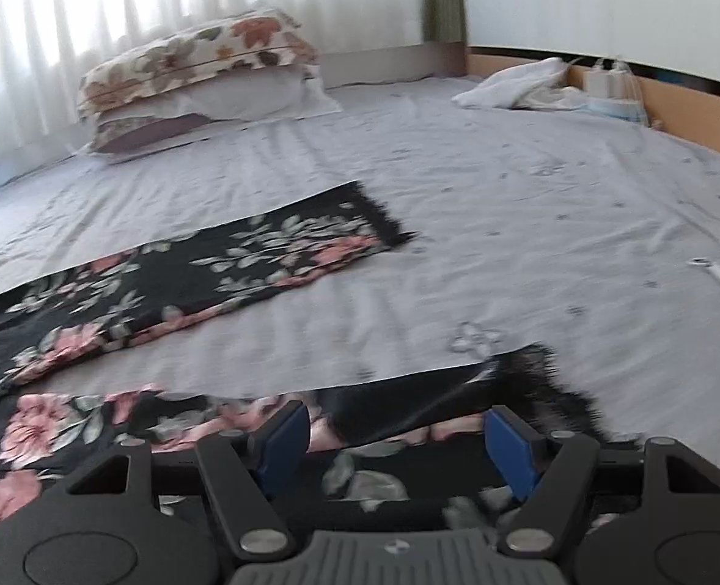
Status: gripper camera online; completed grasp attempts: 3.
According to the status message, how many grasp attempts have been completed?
The status message reports that 3 grasp attempts have been completed.
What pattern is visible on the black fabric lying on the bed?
The black fabric has a floral pattern of pink flowers and pale leaves.
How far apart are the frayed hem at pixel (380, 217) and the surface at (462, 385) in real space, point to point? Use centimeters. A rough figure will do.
30 cm.
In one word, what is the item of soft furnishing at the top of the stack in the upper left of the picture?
Pillow
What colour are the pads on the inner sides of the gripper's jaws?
Blue
